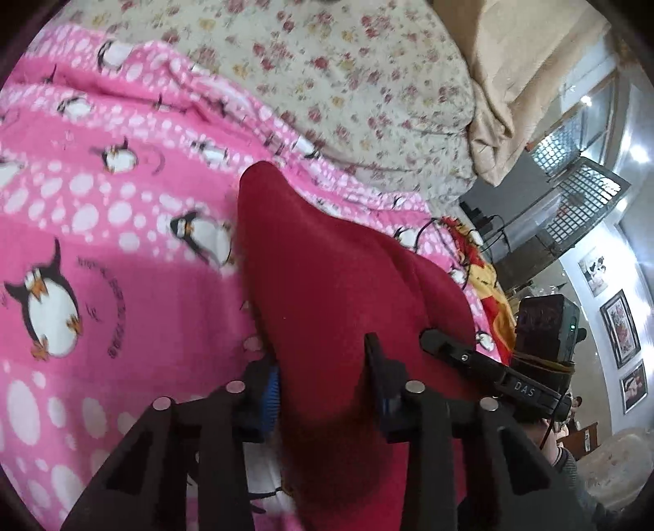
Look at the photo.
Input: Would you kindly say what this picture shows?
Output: A gripper's dark jaws are around a piece of red fabric lying on a pink, penguin-patterned cloth.
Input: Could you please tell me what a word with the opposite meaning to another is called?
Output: It is called an antonym.
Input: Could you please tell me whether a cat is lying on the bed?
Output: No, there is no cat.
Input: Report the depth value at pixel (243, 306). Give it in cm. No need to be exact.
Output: 14 cm
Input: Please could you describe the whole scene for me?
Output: A black gripper reaches over a red piece of fabric on a pink cloth with white dots and penguins, next to a cream fabric with a small floral print. On the right, a second black device with a hand near it is visible. Beyond it are framed pictures on a pale wall and windows or doors with a lattice pattern.
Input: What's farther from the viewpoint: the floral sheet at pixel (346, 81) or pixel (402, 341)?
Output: the floral sheet at pixel (346, 81)
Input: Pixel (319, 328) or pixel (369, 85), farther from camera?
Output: pixel (369, 85)
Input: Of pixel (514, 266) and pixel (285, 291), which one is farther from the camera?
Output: pixel (514, 266)
